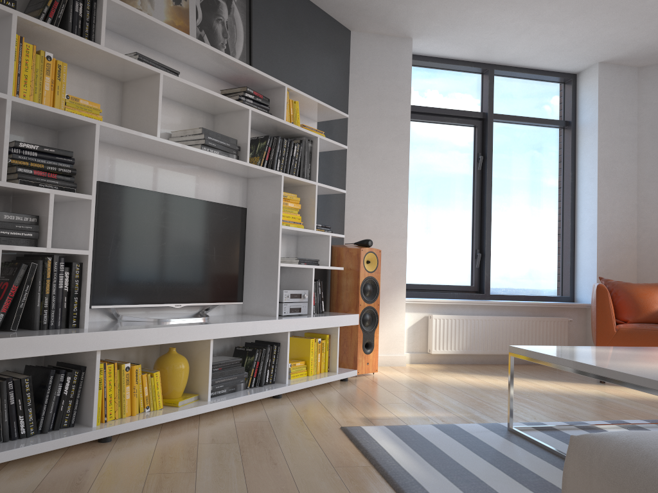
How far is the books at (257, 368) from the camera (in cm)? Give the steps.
Endpoints: (256, 343), (258, 386)
Real size ≈ 27.4 cm
Apparent size = √((258 - 256)² + (386 - 343)²) = 43 px
Focal length ≈ 570 px
Depth = focal length × real size / apparent size = 570 × 27.4 / 43 = 363.2 cm
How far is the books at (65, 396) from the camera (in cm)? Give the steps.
Endpoints: (67, 367), (65, 426)
Real size ≈ 26.2 cm
Apparent size = √((67 - 65)² + (426 - 367)²) = 59 px
Depth = focal length × real size / apparent size = 570 × 26.2 / 59 = 253.1 cm
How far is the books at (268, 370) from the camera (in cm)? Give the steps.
Endpoints: (263, 340), (268, 384)
Real size ≈ 28.2 cm
Apparent size = √((268 - 263)² + (384 - 340)²) = 44 px
Depth = focal length × real size / apparent size = 570 × 28.2 / 44 = 365.3 cm
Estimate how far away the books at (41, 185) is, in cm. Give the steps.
Endpoints: (9, 180), (76, 190)
Real size ≈ 29.6 cm
Apparent size = √((76 - 9)² + (190 - 180)²) = 68 px
Depth = focal length × real size / apparent size = 570 × 29.6 / 68 = 248.1 cm
